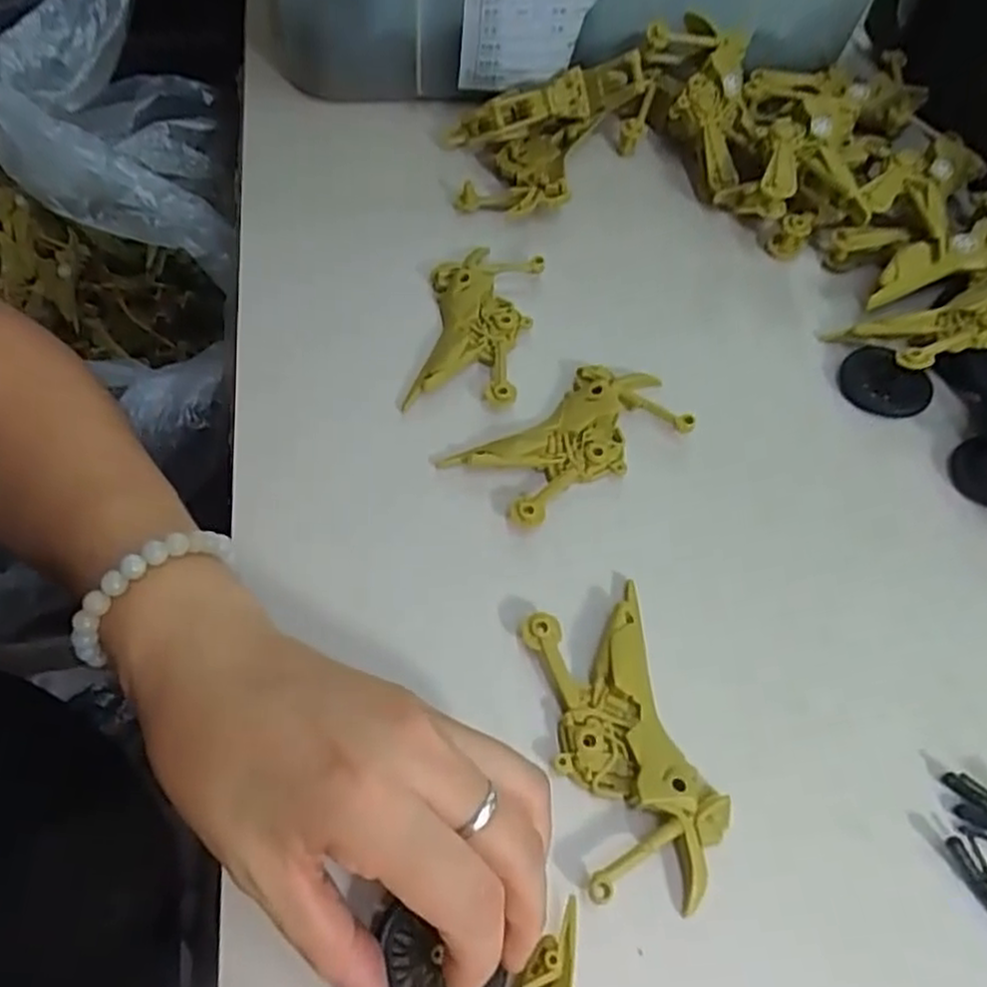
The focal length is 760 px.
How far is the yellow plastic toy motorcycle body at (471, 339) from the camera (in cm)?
34.8
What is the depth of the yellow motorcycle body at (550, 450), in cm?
31.6
